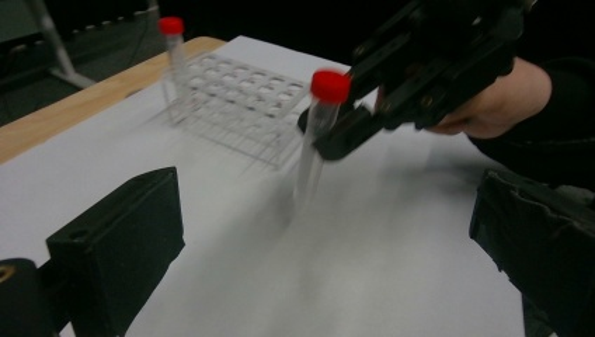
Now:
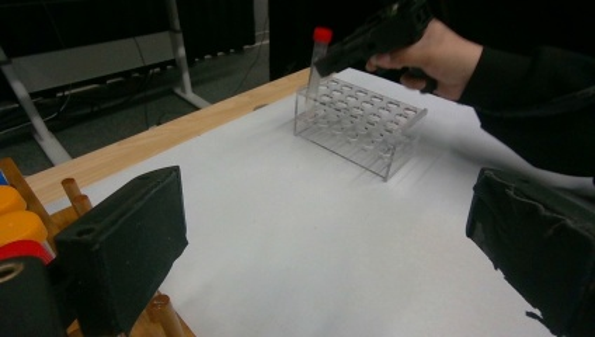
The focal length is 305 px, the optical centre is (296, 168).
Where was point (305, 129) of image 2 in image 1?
[181, 120]
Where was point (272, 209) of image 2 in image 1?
hidden
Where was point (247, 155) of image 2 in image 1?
[110, 161]
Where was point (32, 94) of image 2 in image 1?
out of view
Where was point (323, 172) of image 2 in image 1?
[206, 169]
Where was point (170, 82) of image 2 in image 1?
[43, 62]
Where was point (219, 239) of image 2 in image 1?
hidden
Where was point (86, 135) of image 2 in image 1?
out of view
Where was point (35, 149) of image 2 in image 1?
out of view
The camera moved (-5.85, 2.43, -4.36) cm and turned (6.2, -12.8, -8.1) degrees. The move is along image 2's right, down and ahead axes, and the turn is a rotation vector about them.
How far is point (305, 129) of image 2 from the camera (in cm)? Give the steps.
In image 1: (181, 120)
Lens distortion: small
With the camera's turn undone = (181, 120) rotated by (-6.2, 12.8, 8.1) degrees = (260, 145)
Shift in x = 260 - 305 = -45 px
Pixels from centre = 260 - 296 = -36 px
Depth = (focal length * move right - pixels from centre * move ahead) / shift = (305 * (-5.85) - (-36) * (-4.36)) / (-45) = (-1784.25 - 156.96) / (-45) = -1941.21 / (-45) = 43.1 cm
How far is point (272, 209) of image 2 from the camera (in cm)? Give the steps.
In image 1: hidden, so can't triangulate
Depth ~ 33.1 cm
